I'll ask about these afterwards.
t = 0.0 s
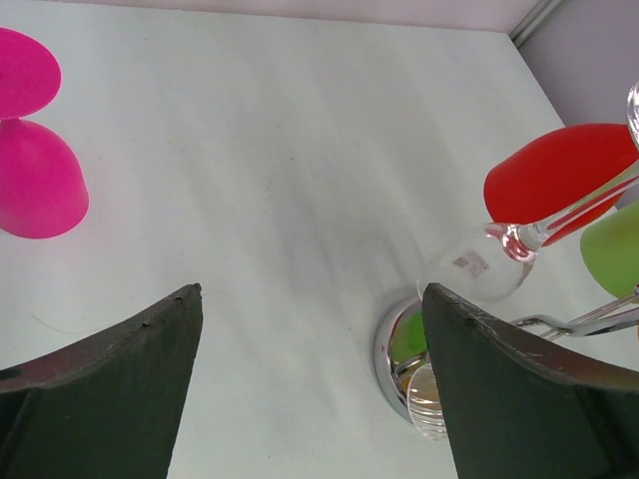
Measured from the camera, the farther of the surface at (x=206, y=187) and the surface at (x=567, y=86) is the surface at (x=567, y=86).
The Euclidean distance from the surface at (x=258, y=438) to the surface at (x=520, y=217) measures 30 centimetres.
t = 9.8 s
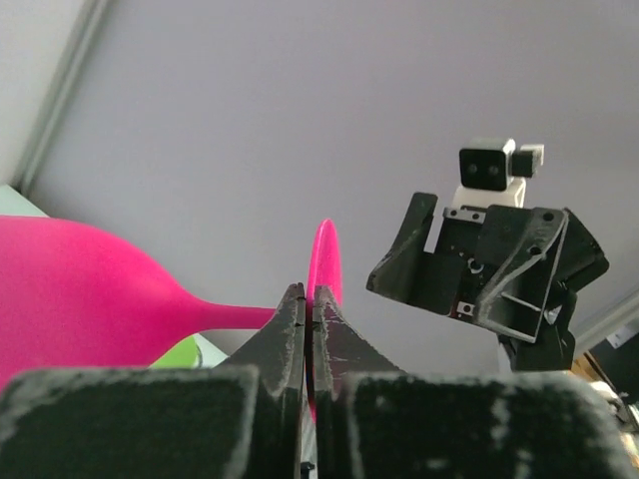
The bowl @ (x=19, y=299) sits 15 centimetres from the camera.
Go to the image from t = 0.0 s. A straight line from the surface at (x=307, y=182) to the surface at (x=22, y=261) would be 30 centimetres long.
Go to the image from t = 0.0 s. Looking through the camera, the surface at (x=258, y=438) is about 39 centimetres away.
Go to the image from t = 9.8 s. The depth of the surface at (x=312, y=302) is 12 centimetres.
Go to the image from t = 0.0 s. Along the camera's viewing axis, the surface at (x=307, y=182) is 53 centimetres out.
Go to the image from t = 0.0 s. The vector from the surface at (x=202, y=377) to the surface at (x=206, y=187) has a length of 20 centimetres.
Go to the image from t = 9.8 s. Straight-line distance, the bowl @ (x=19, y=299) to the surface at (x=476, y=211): 33 centimetres.
